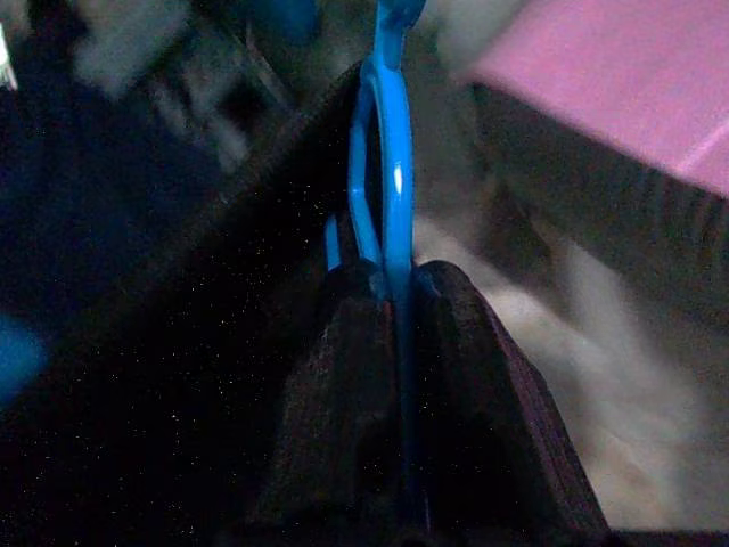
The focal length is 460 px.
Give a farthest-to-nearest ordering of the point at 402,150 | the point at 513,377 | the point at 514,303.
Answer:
the point at 514,303 → the point at 402,150 → the point at 513,377

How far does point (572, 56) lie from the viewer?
415 millimetres

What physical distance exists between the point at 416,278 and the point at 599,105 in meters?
0.38

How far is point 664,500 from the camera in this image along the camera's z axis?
0.57 m

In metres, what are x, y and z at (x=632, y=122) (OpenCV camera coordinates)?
(0.215, -0.115, 0.366)

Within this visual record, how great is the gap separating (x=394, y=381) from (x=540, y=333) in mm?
767

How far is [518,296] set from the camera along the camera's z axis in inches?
32.32

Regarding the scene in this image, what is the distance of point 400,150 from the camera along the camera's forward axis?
0.10 meters

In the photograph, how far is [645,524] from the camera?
1.874 feet

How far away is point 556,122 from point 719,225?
161 millimetres

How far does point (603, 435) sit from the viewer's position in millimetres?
639

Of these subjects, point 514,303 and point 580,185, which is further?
point 514,303

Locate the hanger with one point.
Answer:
(393, 171)

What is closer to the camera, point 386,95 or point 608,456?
point 386,95

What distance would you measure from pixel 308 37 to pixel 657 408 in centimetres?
87.4

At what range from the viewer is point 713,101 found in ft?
1.09

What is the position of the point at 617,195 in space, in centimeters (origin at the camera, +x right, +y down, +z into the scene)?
(24.5, -6.8, 44.1)

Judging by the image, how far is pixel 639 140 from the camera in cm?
36.8
